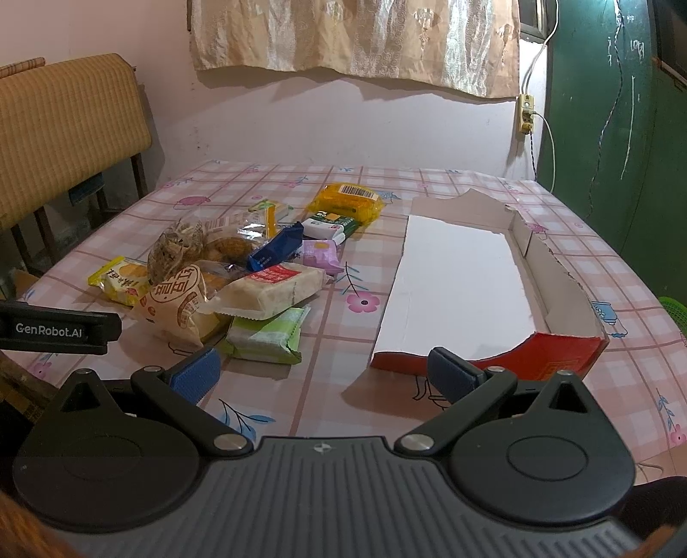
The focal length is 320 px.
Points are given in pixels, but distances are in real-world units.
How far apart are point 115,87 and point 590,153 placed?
1.562 meters

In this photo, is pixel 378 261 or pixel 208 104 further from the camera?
pixel 208 104

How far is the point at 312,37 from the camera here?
33.75 inches

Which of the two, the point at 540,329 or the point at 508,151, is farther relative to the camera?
the point at 508,151

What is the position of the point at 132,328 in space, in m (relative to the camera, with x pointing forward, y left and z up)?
(0.241, 0.180, -0.049)

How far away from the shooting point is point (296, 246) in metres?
0.307

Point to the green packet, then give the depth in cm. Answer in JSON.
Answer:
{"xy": [269, 335], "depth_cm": 21.4}

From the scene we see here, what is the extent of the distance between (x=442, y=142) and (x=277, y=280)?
1066mm

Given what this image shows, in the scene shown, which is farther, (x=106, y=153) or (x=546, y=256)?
(x=106, y=153)

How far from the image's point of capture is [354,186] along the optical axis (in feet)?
1.324

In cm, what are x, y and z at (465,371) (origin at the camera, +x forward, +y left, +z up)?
(9.4, -4.3, -3.2)

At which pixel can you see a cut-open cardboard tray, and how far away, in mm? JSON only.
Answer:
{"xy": [533, 258], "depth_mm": 299}

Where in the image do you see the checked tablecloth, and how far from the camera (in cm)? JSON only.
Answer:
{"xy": [430, 180], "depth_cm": 57.1}

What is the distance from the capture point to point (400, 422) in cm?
17.7

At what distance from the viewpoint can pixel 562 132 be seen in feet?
2.720

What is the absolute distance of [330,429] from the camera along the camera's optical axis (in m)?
0.175

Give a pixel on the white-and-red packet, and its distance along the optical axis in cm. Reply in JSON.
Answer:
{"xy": [271, 290], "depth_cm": 22.2}

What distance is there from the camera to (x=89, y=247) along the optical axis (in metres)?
0.342

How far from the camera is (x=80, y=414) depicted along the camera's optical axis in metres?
0.051

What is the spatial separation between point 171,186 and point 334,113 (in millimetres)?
717

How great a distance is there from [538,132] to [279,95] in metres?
1.009
